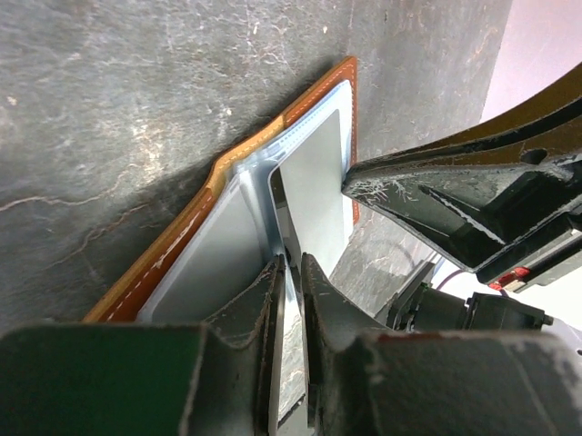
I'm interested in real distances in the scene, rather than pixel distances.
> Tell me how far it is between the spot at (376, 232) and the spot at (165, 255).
8.2 in
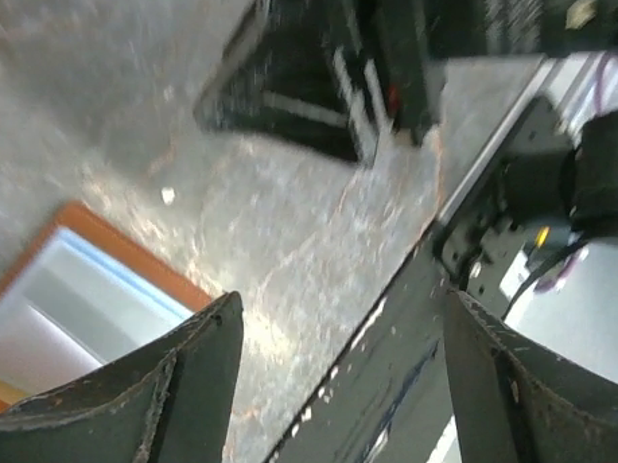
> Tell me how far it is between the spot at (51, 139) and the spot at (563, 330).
17.4 in
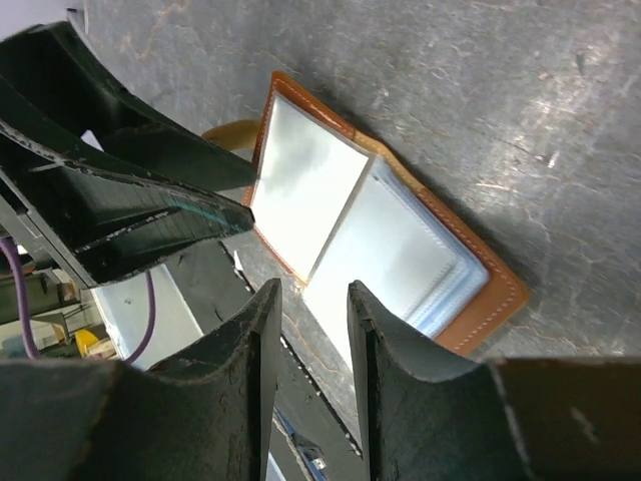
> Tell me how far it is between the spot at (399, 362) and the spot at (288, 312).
8.0 in
